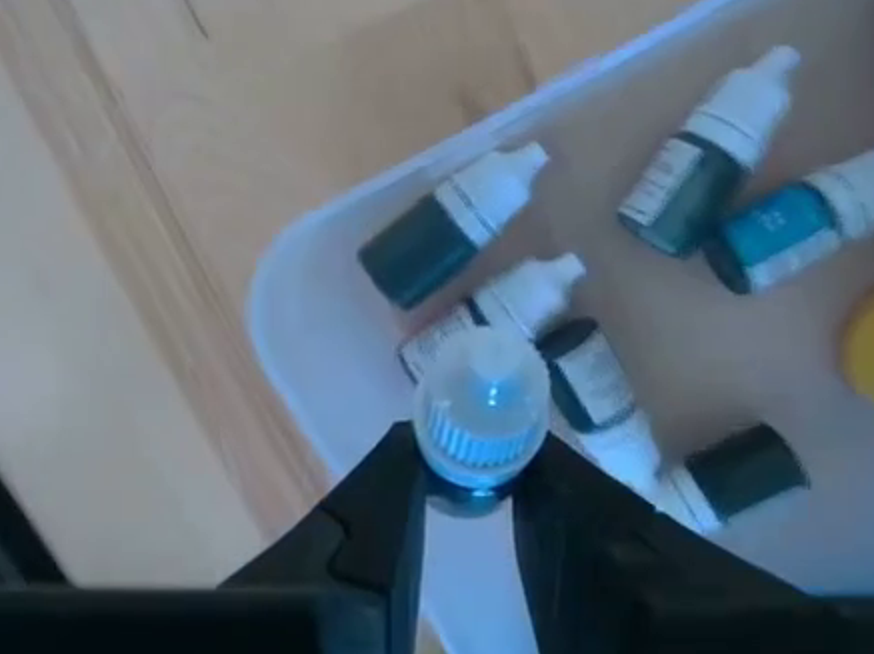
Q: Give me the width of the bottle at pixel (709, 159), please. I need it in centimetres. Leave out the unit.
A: 1.7
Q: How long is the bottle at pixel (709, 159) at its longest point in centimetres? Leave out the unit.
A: 4.9
